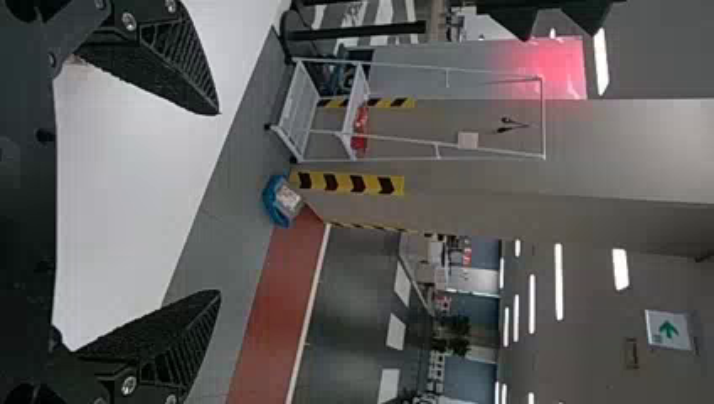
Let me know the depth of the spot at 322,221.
Roughly 319.1 cm.

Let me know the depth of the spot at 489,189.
Roughly 214.8 cm.

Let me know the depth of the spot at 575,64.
Roughly 238.8 cm.

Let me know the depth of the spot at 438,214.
Roughly 255.2 cm.

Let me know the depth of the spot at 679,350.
Roughly 259.2 cm.

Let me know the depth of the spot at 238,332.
Roughly 209.4 cm.

